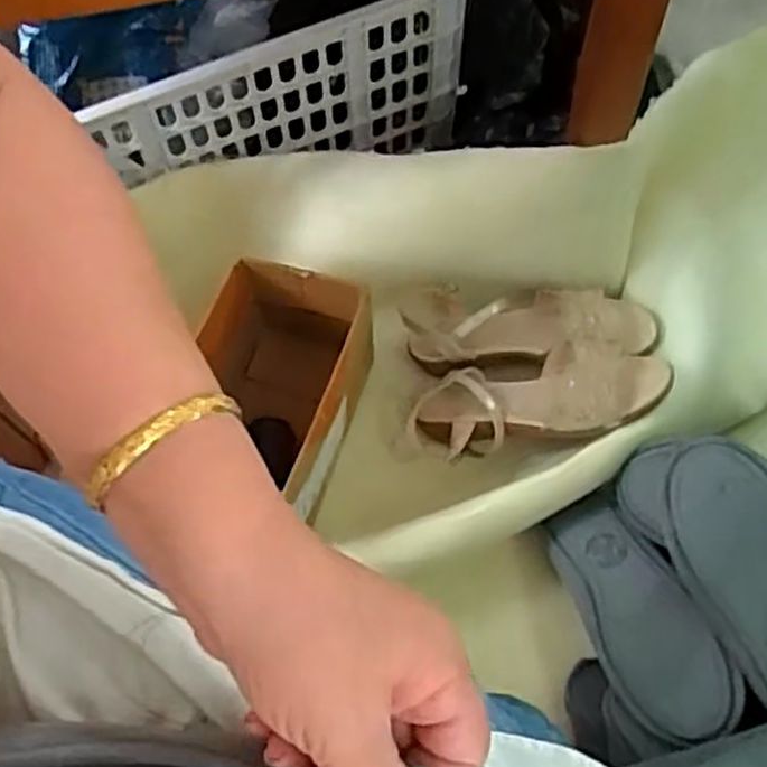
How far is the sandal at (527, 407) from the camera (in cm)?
84.5
